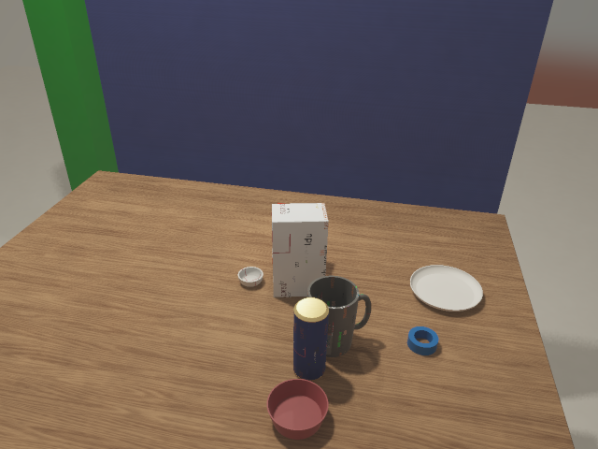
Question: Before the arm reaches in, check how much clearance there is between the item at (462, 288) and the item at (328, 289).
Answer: Approx. 14.2 centimeters.

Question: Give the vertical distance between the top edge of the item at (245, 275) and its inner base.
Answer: Approx. 1.6 centimeters.

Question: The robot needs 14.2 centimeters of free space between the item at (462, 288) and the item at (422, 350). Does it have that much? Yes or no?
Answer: No.

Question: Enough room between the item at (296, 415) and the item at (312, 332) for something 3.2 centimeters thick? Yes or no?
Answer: No.

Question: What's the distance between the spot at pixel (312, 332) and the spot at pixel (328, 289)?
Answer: Approx. 13.4 centimeters.

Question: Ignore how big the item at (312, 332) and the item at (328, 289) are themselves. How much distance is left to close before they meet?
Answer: Approx. 0.6 centimeters.

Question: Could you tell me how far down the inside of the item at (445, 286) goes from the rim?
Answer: Approx. 1.2 centimeters.

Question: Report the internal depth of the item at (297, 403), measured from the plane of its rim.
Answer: Approx. 2.7 centimeters.

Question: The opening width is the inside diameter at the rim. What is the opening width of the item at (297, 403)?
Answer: Approx. 8.6 centimeters.

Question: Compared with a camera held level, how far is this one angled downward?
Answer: Approx. 32 degrees.

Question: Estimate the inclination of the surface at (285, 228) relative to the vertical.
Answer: Approx. 0 degrees.

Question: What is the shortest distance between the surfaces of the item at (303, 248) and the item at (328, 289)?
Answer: Approx. 8.0 centimeters.

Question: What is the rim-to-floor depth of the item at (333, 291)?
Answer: Approx. 11.0 centimeters.

